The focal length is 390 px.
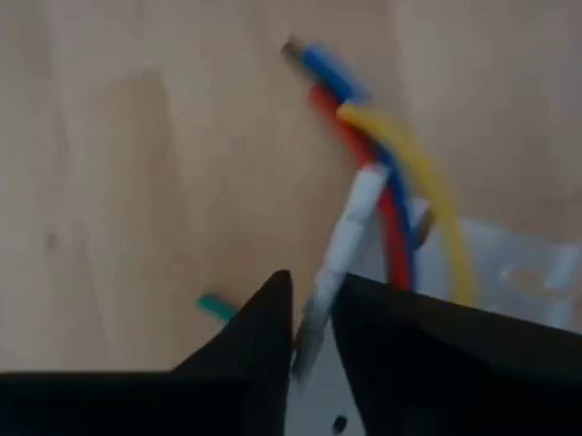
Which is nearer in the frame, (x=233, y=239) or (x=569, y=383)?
(x=569, y=383)

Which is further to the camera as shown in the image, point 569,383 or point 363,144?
point 363,144

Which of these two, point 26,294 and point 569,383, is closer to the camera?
point 569,383

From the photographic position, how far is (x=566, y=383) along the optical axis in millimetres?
36

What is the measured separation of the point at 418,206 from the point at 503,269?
3.6 cm

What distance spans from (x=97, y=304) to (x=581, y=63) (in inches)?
7.66

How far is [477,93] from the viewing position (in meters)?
0.14

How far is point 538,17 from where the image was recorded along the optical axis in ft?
0.43

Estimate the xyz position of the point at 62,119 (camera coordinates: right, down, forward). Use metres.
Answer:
(-0.091, -0.039, 0.153)

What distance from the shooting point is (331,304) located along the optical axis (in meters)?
0.10

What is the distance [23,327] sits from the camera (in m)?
0.16

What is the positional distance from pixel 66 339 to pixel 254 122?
11.6 centimetres

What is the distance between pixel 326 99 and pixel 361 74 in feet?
0.05

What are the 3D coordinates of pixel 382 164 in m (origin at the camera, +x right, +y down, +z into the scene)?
(0.032, -0.019, 0.137)

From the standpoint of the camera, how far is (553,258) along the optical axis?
0.14 m

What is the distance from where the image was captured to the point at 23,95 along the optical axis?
15.4cm

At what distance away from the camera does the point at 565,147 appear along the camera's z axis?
133mm

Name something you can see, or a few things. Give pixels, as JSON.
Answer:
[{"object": "white tie", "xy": [344, 242]}, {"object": "cables", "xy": [393, 170]}]
